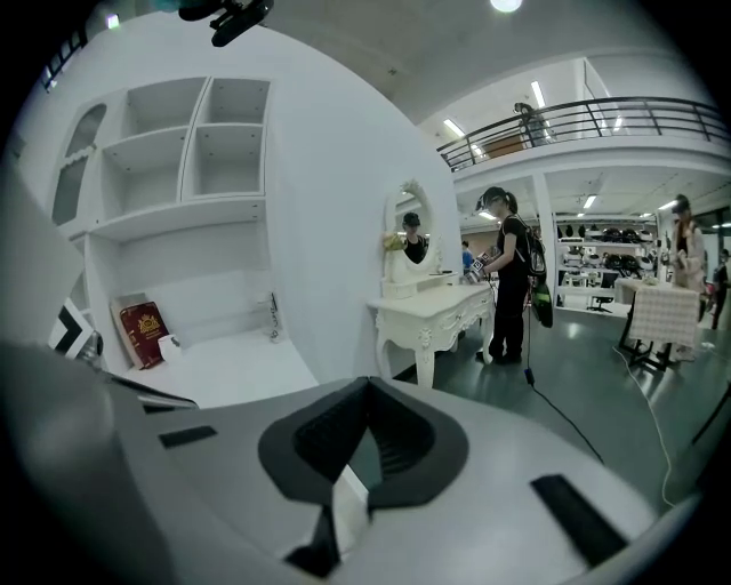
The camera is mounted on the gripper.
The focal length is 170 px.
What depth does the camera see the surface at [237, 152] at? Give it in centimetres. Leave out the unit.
53.9

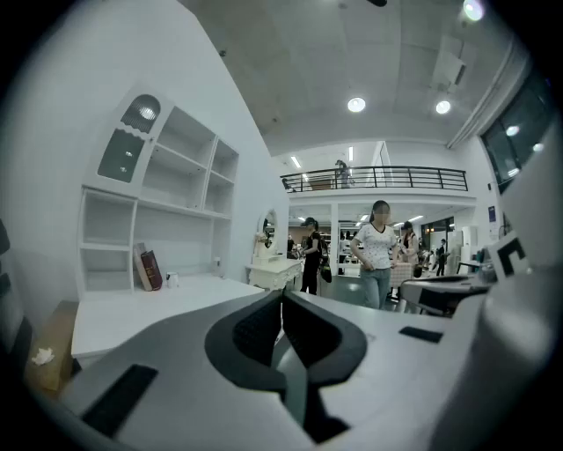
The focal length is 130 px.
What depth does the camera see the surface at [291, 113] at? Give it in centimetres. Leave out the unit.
422.5

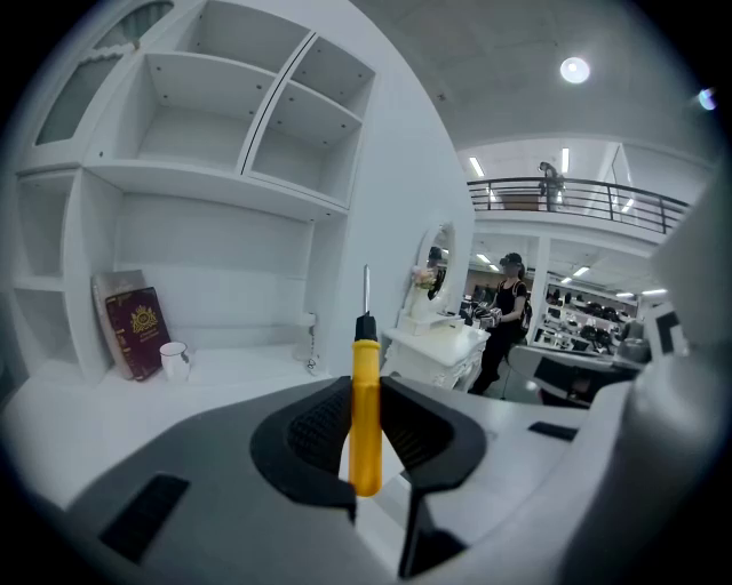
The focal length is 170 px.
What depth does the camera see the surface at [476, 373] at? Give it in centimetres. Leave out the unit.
143.4

